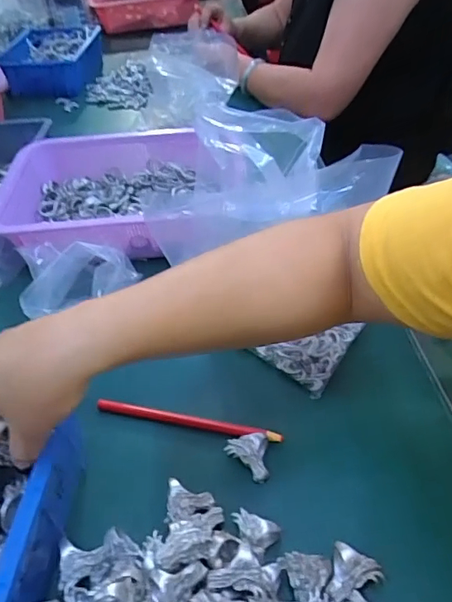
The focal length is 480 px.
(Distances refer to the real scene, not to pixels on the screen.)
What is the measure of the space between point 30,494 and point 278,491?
18.5 centimetres

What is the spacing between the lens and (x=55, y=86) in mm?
1008

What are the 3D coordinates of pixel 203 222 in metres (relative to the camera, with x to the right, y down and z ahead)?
(-0.026, -0.092, 0.557)

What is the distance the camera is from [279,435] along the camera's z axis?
0.410 metres

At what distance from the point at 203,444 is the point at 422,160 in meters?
0.861

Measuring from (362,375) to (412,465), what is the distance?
0.091 meters

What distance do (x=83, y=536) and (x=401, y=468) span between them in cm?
25.6

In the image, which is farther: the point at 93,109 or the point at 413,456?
the point at 93,109

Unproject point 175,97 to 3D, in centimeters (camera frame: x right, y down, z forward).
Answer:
(-8.2, -33.0, 77.5)

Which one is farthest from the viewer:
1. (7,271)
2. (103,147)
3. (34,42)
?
(34,42)

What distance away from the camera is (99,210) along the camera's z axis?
0.636 meters

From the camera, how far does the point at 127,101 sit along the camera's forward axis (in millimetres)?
935

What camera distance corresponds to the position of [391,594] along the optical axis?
0.322 meters

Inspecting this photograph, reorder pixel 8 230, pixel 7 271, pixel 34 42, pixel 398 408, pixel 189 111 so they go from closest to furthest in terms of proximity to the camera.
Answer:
pixel 398 408 < pixel 8 230 < pixel 7 271 < pixel 189 111 < pixel 34 42

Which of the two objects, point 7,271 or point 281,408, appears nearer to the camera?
point 281,408

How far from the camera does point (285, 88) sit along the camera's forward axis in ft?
2.765

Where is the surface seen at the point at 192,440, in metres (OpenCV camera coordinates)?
(-0.030, 0.123, 0.422)

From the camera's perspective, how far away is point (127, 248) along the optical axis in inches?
22.59

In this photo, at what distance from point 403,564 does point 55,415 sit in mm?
259

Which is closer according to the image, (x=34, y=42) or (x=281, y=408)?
(x=281, y=408)

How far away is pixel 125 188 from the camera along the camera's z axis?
66.7 cm

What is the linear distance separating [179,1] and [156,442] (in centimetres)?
109.0

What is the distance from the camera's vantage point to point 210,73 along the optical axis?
0.784m
